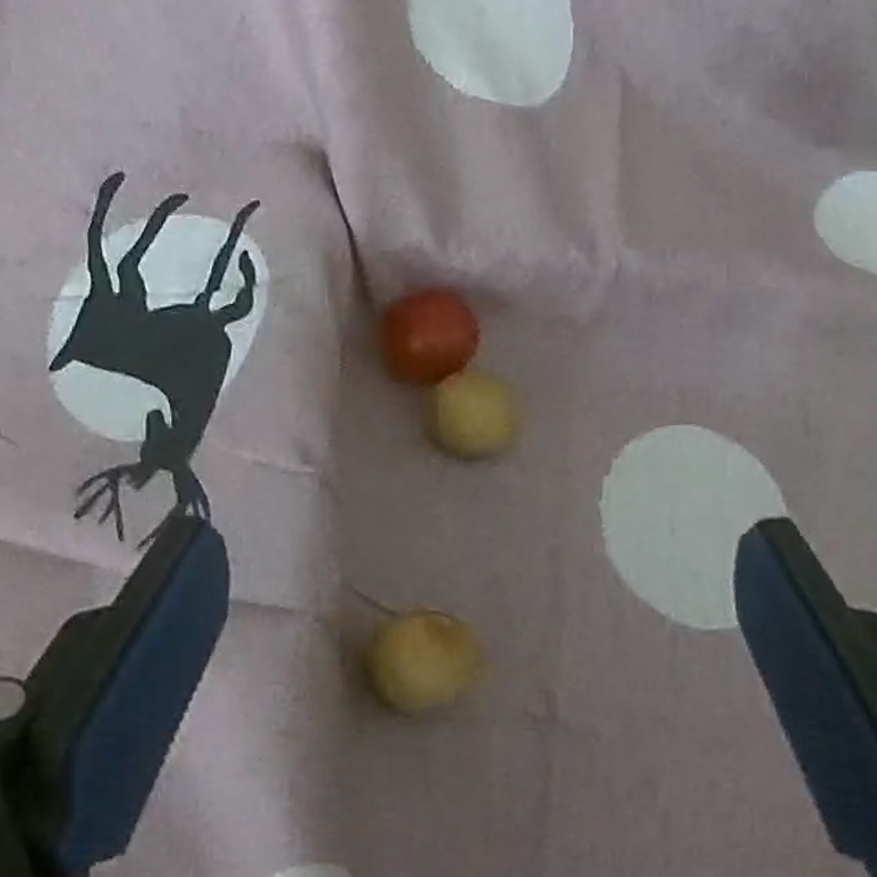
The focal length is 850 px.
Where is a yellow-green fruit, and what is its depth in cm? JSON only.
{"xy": [473, 409], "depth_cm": 23.5}
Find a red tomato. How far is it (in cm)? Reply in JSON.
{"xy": [426, 328], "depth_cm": 24.7}
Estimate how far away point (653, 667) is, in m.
0.221
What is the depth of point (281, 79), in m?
0.240
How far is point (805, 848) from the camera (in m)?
0.194
